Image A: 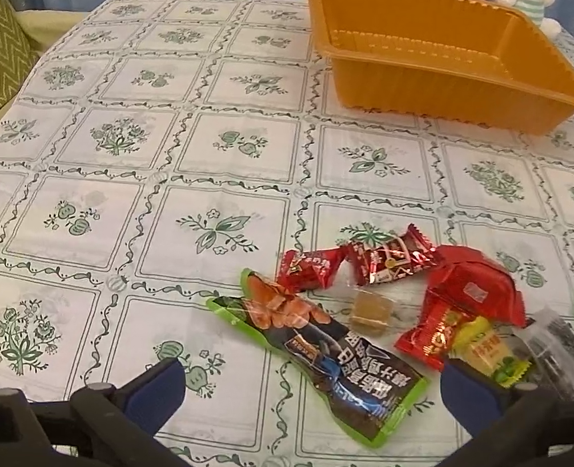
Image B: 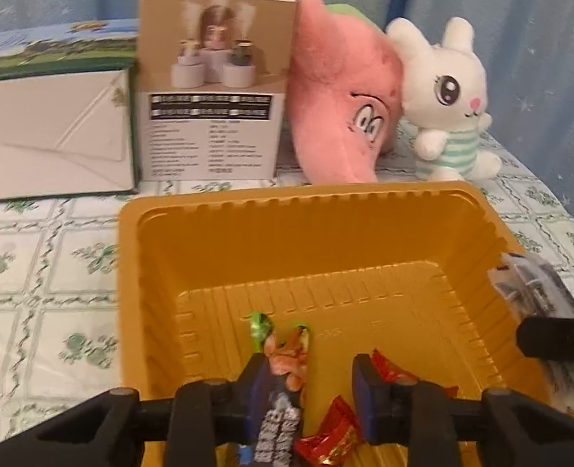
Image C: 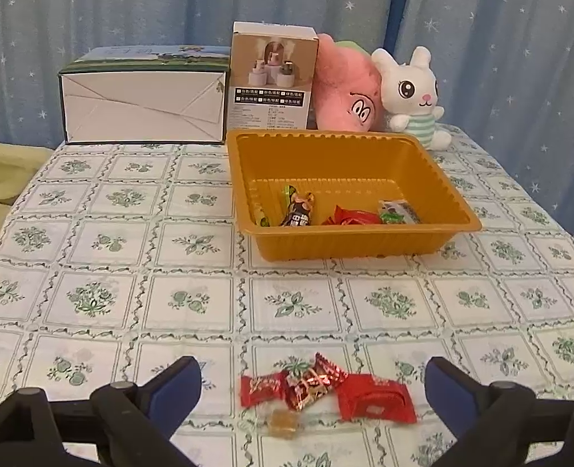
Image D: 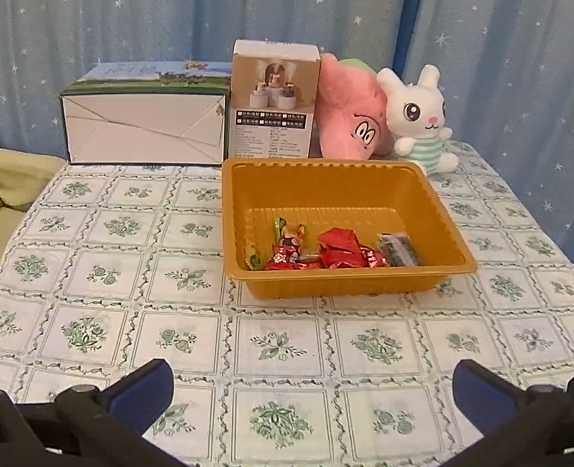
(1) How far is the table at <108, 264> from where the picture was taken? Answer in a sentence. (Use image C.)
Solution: The estimated depth of the table at <108, 264> from the camera is 427mm.
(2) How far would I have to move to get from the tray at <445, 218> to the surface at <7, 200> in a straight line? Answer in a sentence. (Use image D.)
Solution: The 3D distance between the tray at <445, 218> and the surface at <7, 200> comes to 1211mm.
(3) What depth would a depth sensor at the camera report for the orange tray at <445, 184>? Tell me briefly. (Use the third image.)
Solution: The depth at the orange tray at <445, 184> is 510mm.
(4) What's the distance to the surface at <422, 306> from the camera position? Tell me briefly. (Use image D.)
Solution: Measured from the camera, the surface at <422, 306> is 467mm away.
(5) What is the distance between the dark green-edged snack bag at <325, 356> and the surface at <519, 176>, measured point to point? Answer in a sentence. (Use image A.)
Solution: The actual distance between the dark green-edged snack bag at <325, 356> and the surface at <519, 176> is close to 244mm.
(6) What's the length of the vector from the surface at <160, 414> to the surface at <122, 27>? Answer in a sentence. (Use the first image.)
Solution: distance from the surface at <160, 414> to the surface at <122, 27> is roughly 472mm
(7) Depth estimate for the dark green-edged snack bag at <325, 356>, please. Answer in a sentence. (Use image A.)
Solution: Relative to the camera, the dark green-edged snack bag at <325, 356> sits at a depth of 193mm.
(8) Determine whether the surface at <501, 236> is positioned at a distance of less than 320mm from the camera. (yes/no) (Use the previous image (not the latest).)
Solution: No
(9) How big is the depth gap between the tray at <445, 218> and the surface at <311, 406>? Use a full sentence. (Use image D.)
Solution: The depth of the tray at <445, 218> minus the depth of the surface at <311, 406> comes out to 141mm.
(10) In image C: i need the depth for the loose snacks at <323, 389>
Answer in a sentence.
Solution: The loose snacks at <323, 389> appear at a camera distance of 322mm.
